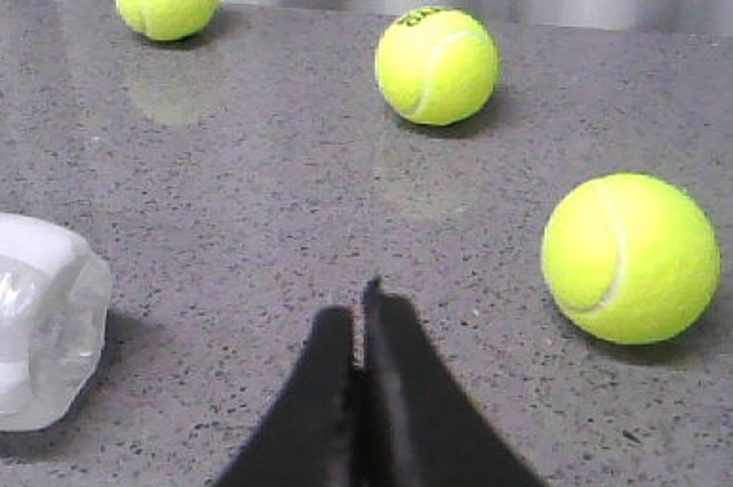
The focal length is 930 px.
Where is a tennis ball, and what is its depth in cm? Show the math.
Position in the image: (631, 246)
Opposite edges: (543, 258), (718, 258)
Apparent size = 718 - 543 = 175 px
Actual size: about 6.5 cm
Distance = focal length * actual size / apparent size = 930 * 6.5 / 175 = 34.5 cm
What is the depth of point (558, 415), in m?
0.34
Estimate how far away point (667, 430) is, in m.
0.33
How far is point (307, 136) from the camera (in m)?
0.52
